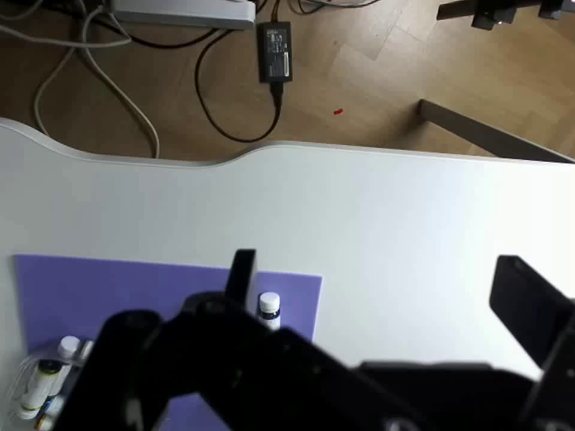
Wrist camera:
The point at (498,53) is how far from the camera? around 1.40m
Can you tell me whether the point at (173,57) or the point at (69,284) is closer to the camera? the point at (69,284)
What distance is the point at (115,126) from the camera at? around 1.35m
